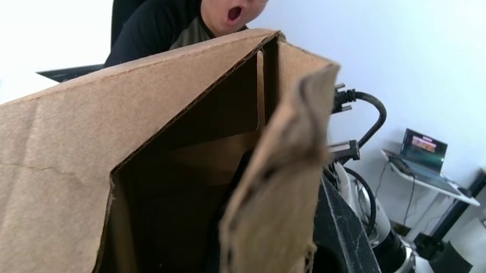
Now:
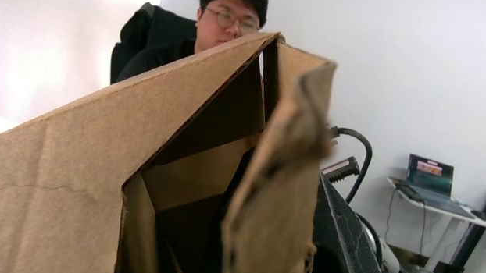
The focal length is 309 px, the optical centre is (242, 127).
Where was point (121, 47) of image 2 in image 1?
out of view
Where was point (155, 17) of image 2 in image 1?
out of view
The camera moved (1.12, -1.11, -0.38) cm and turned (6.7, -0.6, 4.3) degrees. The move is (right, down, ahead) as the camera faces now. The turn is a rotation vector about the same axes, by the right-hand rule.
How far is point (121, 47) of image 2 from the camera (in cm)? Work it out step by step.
Same point in image 1: out of view, so can't triangulate
Estimated depth ≈ 96.7 cm
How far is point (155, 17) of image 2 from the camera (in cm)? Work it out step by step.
Same point in image 1: out of view, so can't triangulate
Estimated depth ≈ 95.7 cm
